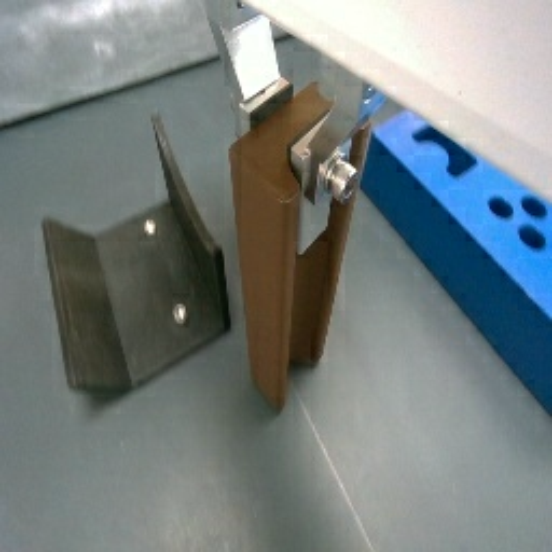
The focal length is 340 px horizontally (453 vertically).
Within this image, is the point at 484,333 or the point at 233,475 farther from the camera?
the point at 484,333

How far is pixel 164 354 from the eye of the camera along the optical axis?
0.802 ft

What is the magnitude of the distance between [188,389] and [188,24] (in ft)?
1.156

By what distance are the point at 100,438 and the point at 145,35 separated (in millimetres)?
355

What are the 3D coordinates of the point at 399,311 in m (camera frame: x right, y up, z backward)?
(0.105, -0.022, -0.271)

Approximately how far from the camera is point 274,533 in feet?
0.656

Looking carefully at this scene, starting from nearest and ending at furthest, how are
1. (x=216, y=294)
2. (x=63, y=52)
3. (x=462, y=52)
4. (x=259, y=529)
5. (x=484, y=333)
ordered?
(x=462, y=52) → (x=259, y=529) → (x=216, y=294) → (x=484, y=333) → (x=63, y=52)

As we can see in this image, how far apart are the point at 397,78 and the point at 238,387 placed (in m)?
0.200

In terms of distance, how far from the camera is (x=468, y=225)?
0.247 metres

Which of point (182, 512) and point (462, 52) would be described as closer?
point (462, 52)

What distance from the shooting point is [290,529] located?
0.201 m

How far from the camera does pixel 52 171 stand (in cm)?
34.0

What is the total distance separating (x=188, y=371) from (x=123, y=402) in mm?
46

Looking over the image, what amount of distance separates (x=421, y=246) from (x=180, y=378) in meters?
0.214

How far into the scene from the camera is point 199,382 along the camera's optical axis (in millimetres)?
242

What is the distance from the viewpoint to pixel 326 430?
228mm

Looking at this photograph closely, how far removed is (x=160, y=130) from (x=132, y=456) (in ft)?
0.590

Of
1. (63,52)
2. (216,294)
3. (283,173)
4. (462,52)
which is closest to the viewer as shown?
(462,52)

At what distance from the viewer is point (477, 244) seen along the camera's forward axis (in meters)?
0.241

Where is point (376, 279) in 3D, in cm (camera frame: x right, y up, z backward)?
(9.0, -0.2, -28.5)

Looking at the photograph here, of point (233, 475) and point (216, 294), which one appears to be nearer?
point (233, 475)

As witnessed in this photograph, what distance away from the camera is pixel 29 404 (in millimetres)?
232

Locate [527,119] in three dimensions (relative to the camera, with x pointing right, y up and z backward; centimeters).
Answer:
(4.3, 2.0, -5.6)
